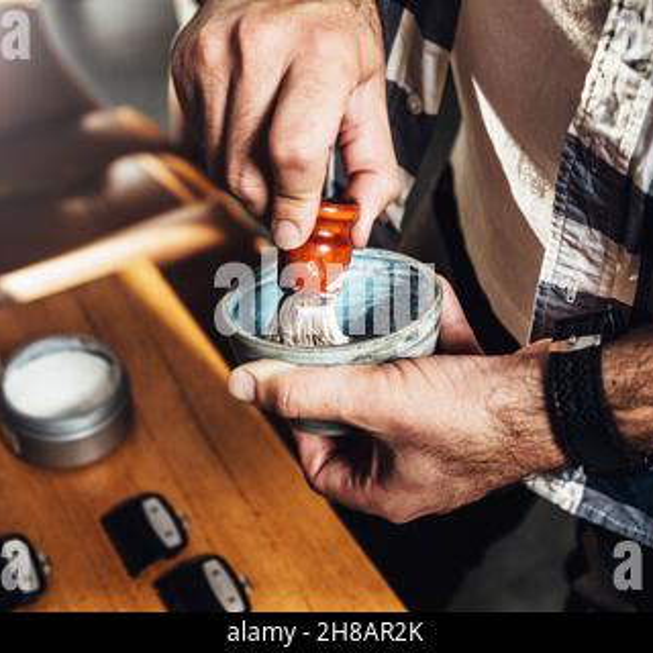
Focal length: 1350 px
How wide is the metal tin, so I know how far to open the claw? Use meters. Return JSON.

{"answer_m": 0.072}

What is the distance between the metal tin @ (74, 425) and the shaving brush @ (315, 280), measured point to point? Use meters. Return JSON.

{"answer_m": 0.212}

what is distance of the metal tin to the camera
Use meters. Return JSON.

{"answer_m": 0.730}

